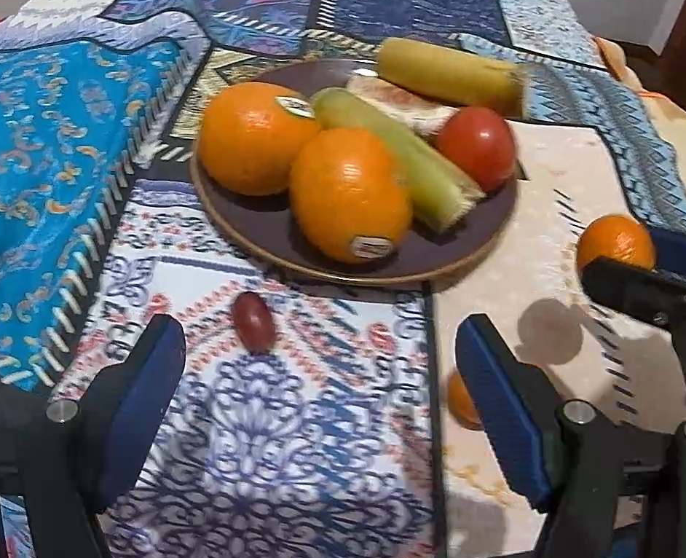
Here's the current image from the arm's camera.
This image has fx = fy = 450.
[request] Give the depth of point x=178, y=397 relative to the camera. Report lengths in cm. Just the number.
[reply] 18
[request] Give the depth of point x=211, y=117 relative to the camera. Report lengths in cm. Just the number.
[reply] 21
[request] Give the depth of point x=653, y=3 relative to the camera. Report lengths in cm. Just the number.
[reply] 145
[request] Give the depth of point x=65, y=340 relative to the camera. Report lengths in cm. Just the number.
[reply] 18
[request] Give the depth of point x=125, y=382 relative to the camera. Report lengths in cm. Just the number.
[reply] 8
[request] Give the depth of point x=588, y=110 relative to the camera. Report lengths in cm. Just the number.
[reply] 34
